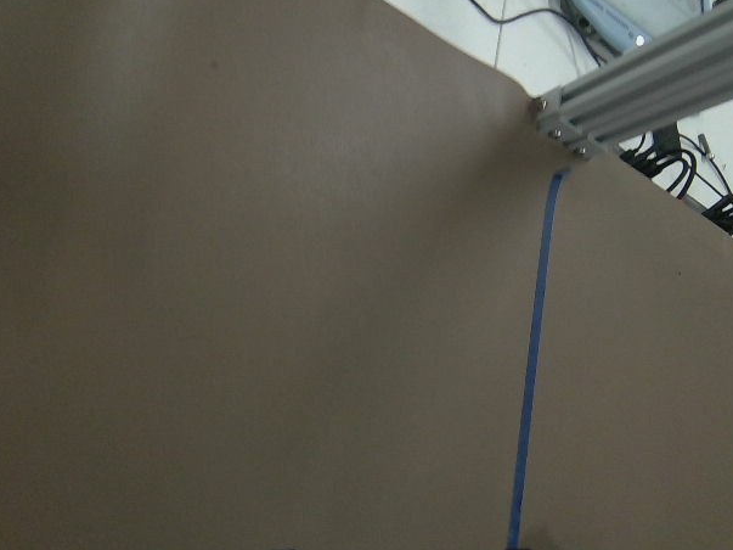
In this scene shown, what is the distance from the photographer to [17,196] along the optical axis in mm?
235

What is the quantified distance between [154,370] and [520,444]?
0.800 ft

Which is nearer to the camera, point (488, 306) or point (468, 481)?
point (468, 481)

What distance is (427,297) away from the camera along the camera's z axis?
0.349m

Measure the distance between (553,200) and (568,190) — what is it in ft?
0.069

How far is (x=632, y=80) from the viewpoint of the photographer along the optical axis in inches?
16.18

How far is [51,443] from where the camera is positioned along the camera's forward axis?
0.232 m

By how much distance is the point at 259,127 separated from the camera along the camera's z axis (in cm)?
29.9

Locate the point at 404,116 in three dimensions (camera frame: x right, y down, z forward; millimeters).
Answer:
(24, -100, 356)

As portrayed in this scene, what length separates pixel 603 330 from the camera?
1.446 ft

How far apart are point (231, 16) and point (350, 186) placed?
110 millimetres

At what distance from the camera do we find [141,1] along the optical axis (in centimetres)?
27.2

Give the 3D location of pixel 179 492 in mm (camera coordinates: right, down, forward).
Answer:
(-85, 98, 255)

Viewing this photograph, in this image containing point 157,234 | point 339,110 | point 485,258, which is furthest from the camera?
point 485,258

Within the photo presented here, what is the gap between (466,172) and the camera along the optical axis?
380 mm

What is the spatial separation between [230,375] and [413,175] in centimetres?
16.7

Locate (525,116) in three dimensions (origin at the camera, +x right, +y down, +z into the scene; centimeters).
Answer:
(11.8, -11.8, 42.1)

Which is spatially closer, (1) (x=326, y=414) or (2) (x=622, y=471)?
(1) (x=326, y=414)

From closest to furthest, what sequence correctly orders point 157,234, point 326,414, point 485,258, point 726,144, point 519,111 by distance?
point 157,234 → point 326,414 → point 485,258 → point 519,111 → point 726,144

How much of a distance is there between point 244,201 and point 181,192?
0.032m

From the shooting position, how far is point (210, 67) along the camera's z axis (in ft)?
0.945

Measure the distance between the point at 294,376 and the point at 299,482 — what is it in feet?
0.174

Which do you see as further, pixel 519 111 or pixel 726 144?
pixel 726 144
